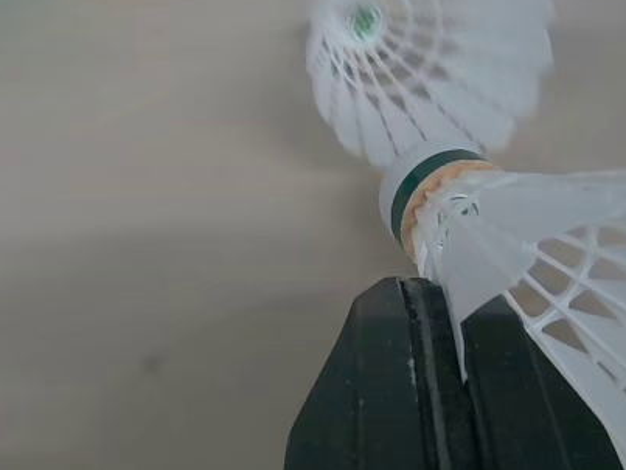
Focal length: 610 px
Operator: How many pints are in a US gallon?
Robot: There are 8 pints in a US gallon.
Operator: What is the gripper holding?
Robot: It is gripping the skirt of a white shuttlecock.
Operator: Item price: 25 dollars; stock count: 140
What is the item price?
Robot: The item price is 25 dollars.
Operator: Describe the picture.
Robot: A black gripper holds a white shuttlecock with a dark green band, with another shuttlecock lying on a plain grey-beige surface.
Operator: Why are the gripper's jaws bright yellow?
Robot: The gripper's jaws aren't yellow; they are black.
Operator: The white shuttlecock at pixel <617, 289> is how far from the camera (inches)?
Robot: 4 inches
